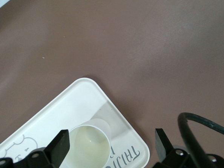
Operator: How far does the hand have to reach forward to get level with the cream tray @ (72, 100)? Tell me briefly.
Robot: About 14.6 cm, forward only.
Operator: How far does the hand have to reach forward to get level with the white cup @ (91, 143)? Tell me briefly.
Robot: About 12.8 cm, forward only.
Operator: Q: in the gripper's frame, how should the end effector translate to align with the white cup @ (91, 143)? Answer in a sentence.
Robot: It needs 5.1 cm left and 9.1 cm down.
Operator: What's the horizontal offset of the cream tray @ (72, 100) from the tool tip in this view? Tell me briefly.
Robot: 9.2 cm left, approximately.
